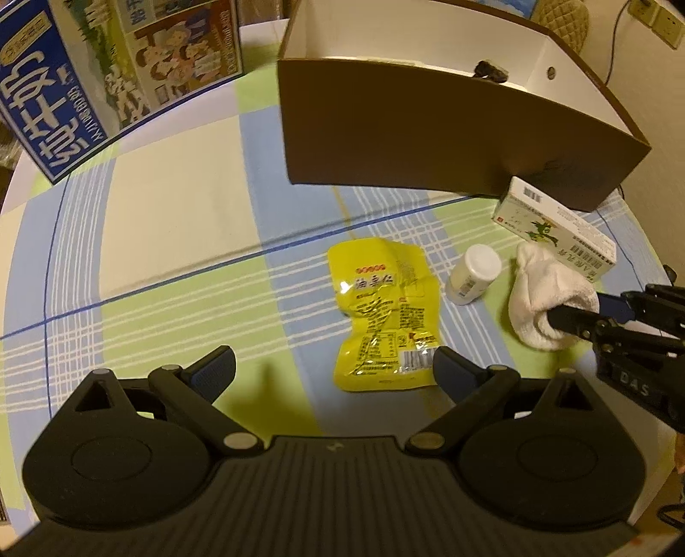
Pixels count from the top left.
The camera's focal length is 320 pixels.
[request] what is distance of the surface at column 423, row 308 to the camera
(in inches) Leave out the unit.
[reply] 8.4
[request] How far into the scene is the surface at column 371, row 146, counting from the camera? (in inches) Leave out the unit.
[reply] 8.8
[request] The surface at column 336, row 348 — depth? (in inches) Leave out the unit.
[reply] 8.2
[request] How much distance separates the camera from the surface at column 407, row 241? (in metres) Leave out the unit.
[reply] 0.247
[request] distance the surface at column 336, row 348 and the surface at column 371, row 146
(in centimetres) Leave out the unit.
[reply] 14.6
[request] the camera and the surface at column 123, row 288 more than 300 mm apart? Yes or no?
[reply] no
